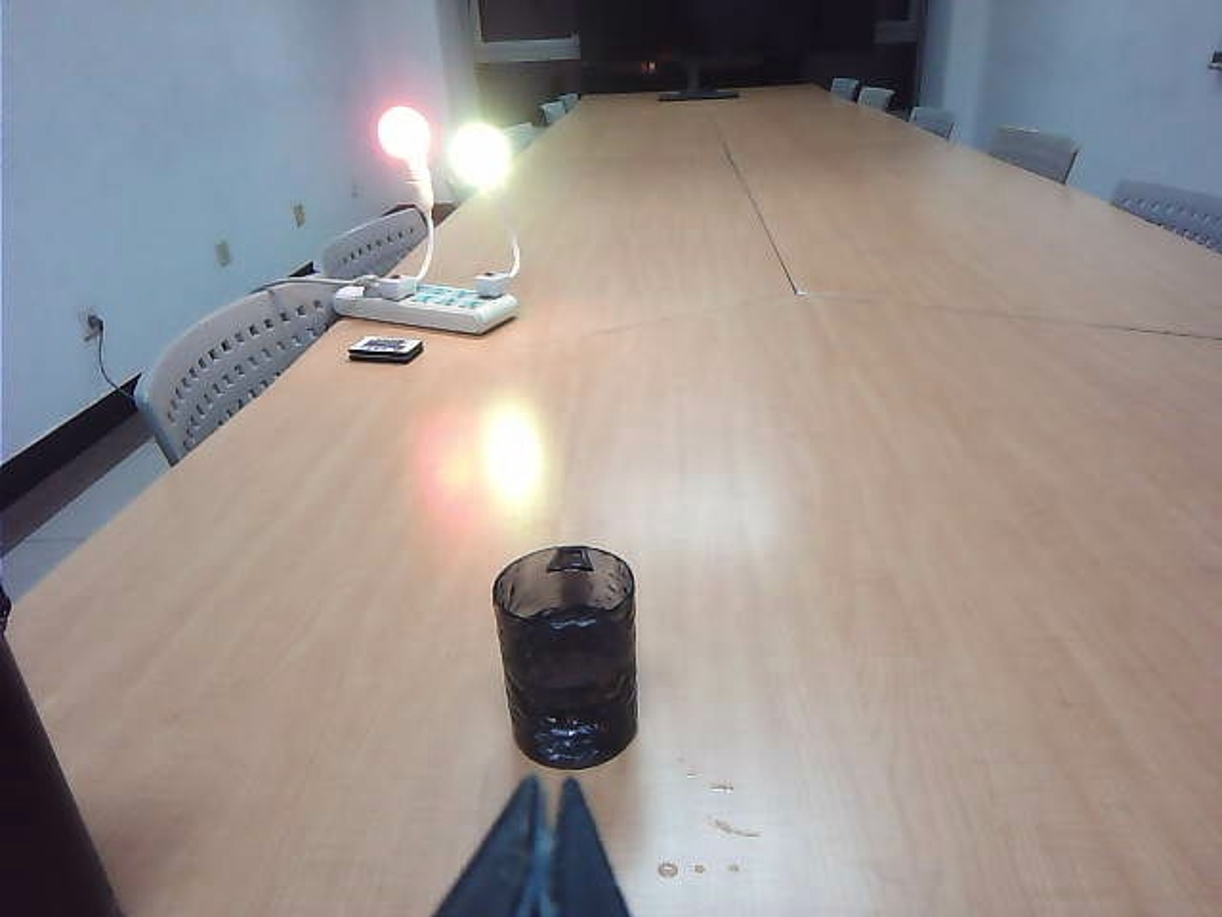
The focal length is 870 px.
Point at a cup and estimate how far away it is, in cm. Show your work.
Location: (568, 656)
Edge pixels: (561, 547), (572, 768)
Size in pixels = sqrt((572 - 561)^2 + (768 - 547)^2) = 221 px
Physical size: about 12.1 cm
Distance from the camera = focal length * physical size / size in pixels = 870 * 12.1 / 221 = 47.6 cm
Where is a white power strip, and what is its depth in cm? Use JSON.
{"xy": [424, 300], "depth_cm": 126.4}
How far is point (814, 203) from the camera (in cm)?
200.4
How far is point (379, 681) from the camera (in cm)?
55.2
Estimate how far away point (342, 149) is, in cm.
484.6
